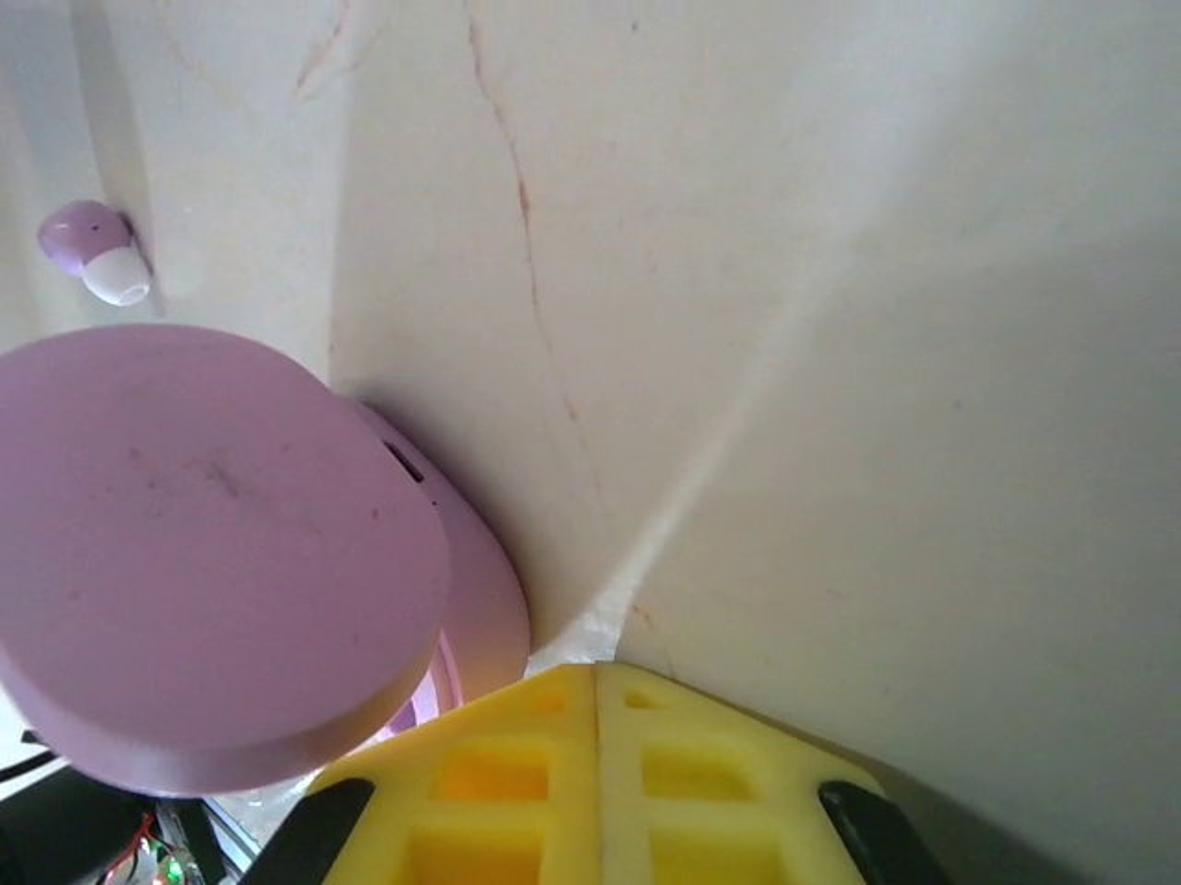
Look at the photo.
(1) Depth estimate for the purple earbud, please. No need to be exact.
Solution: about 15 centimetres
